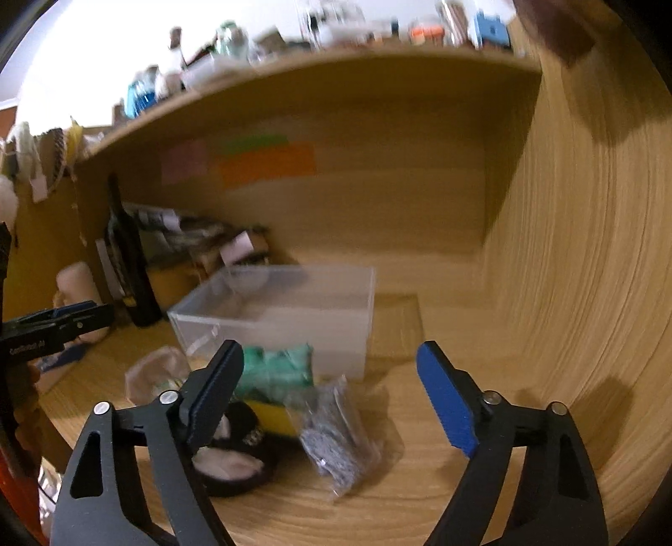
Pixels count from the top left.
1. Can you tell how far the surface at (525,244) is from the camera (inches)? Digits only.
10.6
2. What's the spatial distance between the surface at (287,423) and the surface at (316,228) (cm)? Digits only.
37.4
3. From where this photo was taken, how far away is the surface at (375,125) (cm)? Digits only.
38.8
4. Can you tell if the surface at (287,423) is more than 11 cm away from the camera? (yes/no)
yes
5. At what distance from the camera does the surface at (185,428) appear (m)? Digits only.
0.059
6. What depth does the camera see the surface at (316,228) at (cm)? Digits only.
49.3
